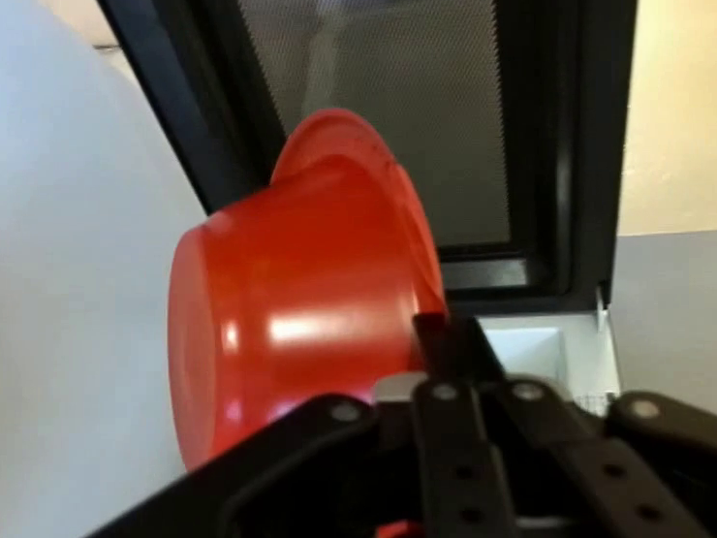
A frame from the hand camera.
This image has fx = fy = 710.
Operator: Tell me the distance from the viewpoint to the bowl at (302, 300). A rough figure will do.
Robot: About 183 mm.
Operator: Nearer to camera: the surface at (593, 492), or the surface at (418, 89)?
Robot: the surface at (593, 492)
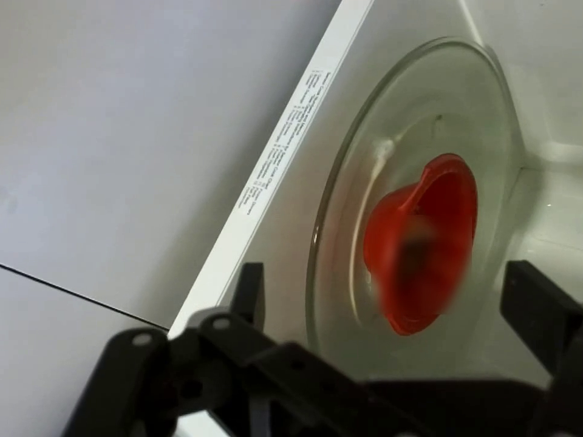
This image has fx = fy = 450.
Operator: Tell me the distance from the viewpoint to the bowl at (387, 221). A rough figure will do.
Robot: About 320 mm.
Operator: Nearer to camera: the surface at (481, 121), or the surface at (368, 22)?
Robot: the surface at (368, 22)
